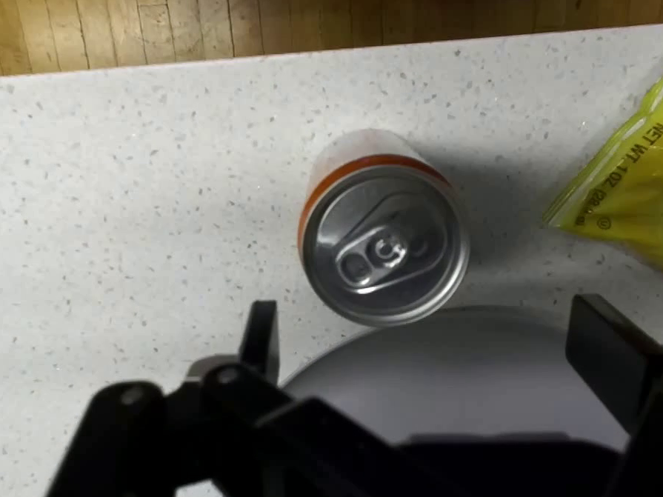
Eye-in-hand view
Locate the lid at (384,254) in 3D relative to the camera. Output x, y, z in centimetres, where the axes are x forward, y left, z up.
(17.9, -2.1, 0.4)
